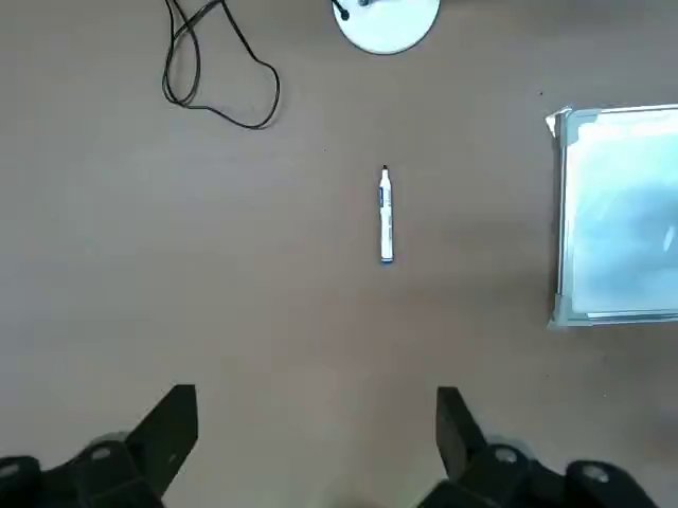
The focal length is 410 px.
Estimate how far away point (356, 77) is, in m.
0.553
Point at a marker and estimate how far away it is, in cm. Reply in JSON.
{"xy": [385, 184], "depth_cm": 56.8}
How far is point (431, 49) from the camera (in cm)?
54.1
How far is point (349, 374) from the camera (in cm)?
61.9
